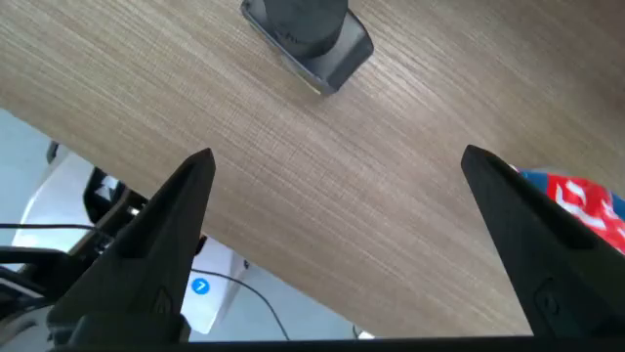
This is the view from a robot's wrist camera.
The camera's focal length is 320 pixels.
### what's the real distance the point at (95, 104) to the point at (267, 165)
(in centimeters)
Just about 14.5 cm.

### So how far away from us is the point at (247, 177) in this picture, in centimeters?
26.6 cm, roughly.

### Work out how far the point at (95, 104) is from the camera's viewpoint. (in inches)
Roughly 9.9 in.

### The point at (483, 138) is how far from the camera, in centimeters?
Approximately 26.2 cm.

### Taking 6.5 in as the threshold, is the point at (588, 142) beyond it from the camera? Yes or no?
yes

